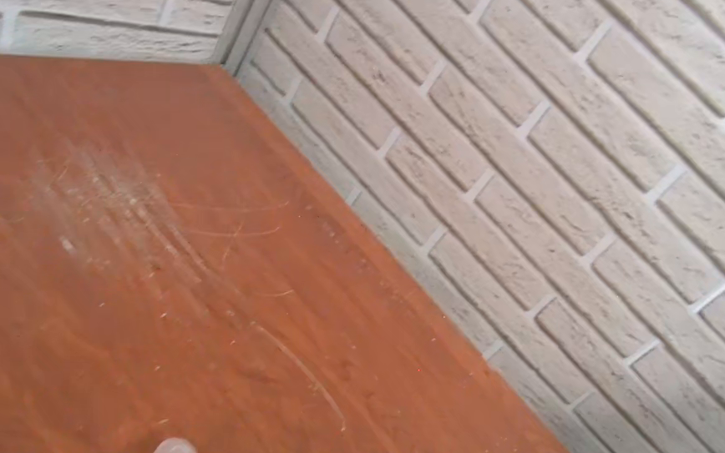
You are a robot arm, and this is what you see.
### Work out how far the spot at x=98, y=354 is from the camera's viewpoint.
About 15.0in.

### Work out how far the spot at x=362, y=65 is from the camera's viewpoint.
About 28.7in.

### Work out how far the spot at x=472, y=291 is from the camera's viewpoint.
About 27.9in.

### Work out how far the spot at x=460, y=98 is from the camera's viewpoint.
About 26.4in.

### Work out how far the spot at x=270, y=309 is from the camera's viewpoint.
About 19.9in.

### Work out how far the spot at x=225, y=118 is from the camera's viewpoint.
About 27.1in.

